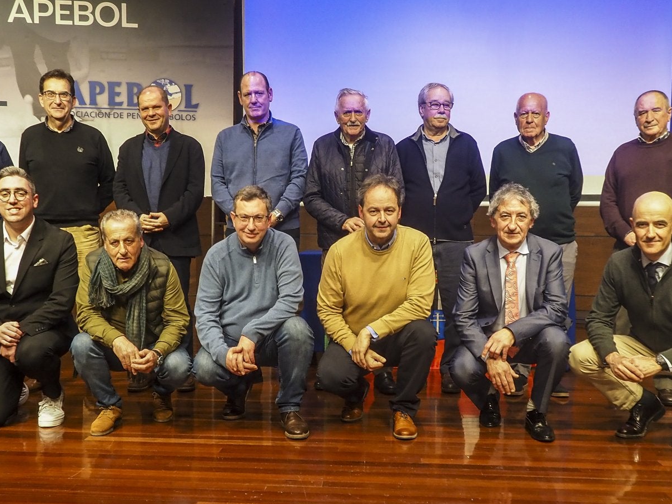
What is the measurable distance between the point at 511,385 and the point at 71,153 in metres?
2.45

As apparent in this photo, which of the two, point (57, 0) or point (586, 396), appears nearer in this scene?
point (586, 396)

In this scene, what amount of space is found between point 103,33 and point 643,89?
3.53m

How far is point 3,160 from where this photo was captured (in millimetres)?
3645

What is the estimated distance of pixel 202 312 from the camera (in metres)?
3.06

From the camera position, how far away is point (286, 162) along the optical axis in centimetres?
376

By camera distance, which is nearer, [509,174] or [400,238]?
[400,238]

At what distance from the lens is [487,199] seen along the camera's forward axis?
498 cm

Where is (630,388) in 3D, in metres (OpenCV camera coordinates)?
(1.22, 0.57, 3.06)

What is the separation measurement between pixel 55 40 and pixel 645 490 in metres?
4.13

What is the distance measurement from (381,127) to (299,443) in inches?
99.2

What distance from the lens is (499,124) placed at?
482 centimetres

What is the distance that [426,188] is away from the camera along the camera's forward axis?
380 centimetres

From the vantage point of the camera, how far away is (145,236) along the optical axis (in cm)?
364

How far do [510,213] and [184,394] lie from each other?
5.92 feet

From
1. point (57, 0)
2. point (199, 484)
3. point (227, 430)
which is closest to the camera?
point (199, 484)

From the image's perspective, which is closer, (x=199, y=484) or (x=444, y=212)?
(x=199, y=484)

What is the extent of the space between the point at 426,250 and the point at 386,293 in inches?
10.4

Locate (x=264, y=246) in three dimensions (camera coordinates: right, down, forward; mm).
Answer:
(-317, -22, 3120)

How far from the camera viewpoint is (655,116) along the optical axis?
12.3 feet

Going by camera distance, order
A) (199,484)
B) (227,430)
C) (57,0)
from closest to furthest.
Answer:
(199,484) < (227,430) < (57,0)

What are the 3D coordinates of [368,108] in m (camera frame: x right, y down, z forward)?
(0.17, -0.77, 3.80)

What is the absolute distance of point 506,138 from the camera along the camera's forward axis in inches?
190
